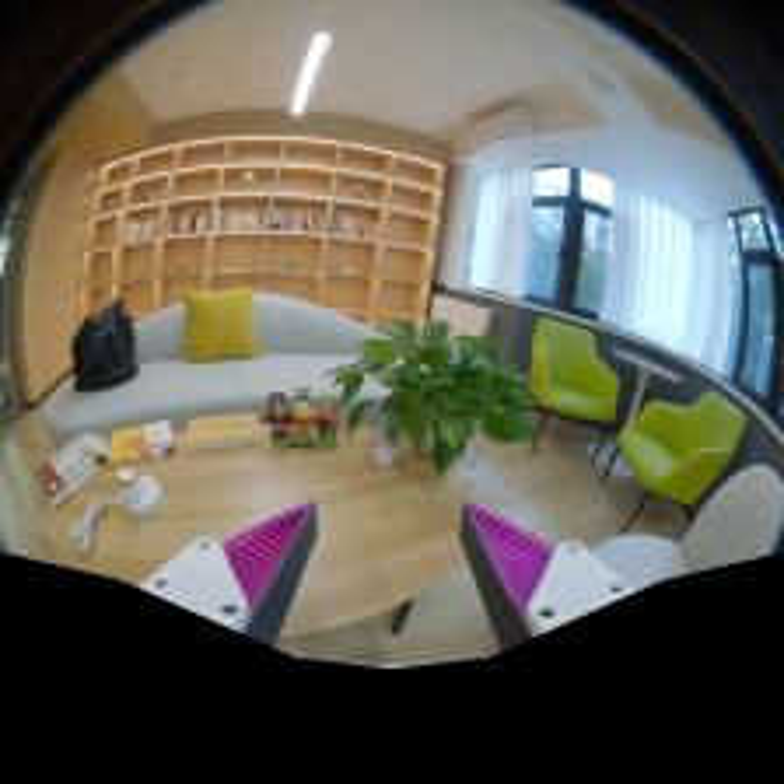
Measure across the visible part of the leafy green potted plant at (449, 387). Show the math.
Actual size ≈ 30.1 cm
Opposite edges: (392, 440), (496, 346)
Apparent size = √((496 - 392)² + (440 - 346)²) = 140 px
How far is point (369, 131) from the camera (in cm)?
214.8
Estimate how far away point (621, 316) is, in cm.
204.2
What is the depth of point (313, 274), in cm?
279.6
